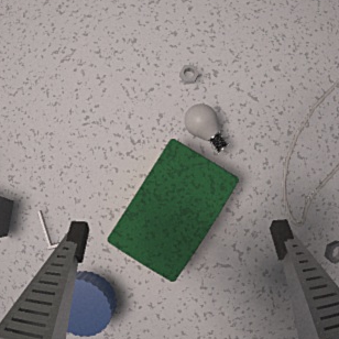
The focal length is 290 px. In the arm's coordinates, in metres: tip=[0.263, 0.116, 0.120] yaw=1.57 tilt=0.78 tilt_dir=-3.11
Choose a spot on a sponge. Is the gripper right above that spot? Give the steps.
Sponge: pixel (173, 210)
Spot straight below the gripper: (178, 214)
Offset right in the image ≈ -0.004 m
Offset up in the image ≈ 0.003 m
Image right, in the arm's axes = (cos(yaw), sin(yaw)) = (cos(1.57), sin(1.57)) = (0.001, 1.000)
Image up, in the arm's axes = (-sin(yaw), cos(yaw)) = (-1.000, 0.001)
Move = offset right · image right + offset up · image up = -0.004 · (0.001, 1.000) + 0.003 · (-1.000, 0.001) = (-0.003, -0.004) m
Target = tip + move = (0.263, 0.116) + (-0.003, -0.004) = (0.260, 0.112) m
Length of the move = √((-0.003)² + (-0.004)²) = 0.005 m
Lined up (within 0.02 m)? 0.005 < 0.02, so yes
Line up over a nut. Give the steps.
Nut: pixel (193, 70)
Spot straight below the gripper: (178, 214)
Offset right in the image ≈ 0.016 m
Offset up in the image ≈ 0.129 m
Image right, in the arm's axes = (cos(yaw), sin(yaw)) = (cos(1.57), sin(1.57)) = (0.001, 1.000)
Image up, in the arm's axes = (-sin(yaw), cos(yaw)) = (-1.000, 0.001)
Move = offset right · image right + offset up · image up = 0.016 · (0.001, 1.000) + 0.129 · (-1.000, 0.001) = (-0.129, 0.016) m
Target = tip + move = (0.263, 0.116) + (-0.129, 0.016) = (0.134, 0.132) m
Length of the move = √((-0.129)² + 0.016²) = 0.130 m
Already lined up (within 0.02 m)? 0.130 ≥ 0.02, so no
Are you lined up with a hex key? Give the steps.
Hex key: pixel (46, 231)
Spot straight below the gripper: (178, 214)
Offset right in the image ≈ -0.121 m
Offset up in the image ≈ -0.024 m
Image right, in the arm's axes = (cos(yaw), sin(yaw)) = (cos(1.57), sin(1.57)) = (0.001, 1.000)
Image up, in the arm's axes = (-sin(yaw), cos(yaw)) = (-1.000, 0.001)
Move = offset right · image right + offset up · image up = -0.121 · (0.001, 1.000) + (-0.024) · (-1.000, 0.001) = (0.024, -0.121) m
Target = tip + move = (0.263, 0.116) + (0.024, -0.121) = (0.287, -0.005) m
Length of the move = √(0.024² + (-0.121)²) = 0.123 m
Lined up (within 0.02 m)? 0.123 ≥ 0.02, so no
